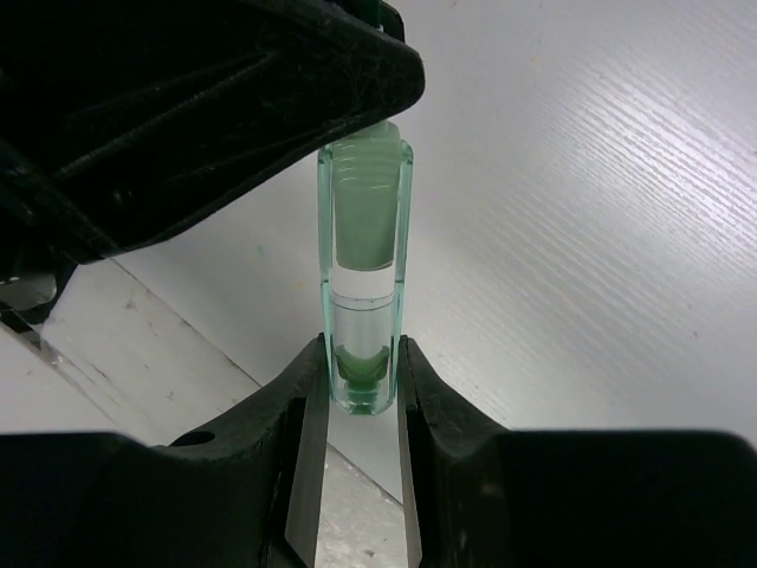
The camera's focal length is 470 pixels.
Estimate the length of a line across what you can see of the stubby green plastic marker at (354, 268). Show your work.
Physical span ≈ 2.5 cm
Edges: (321, 268), (405, 268)
Apparent span = 405 - 321 = 84 px
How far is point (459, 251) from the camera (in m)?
0.272
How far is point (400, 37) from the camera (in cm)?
12.3
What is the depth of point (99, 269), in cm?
32.8
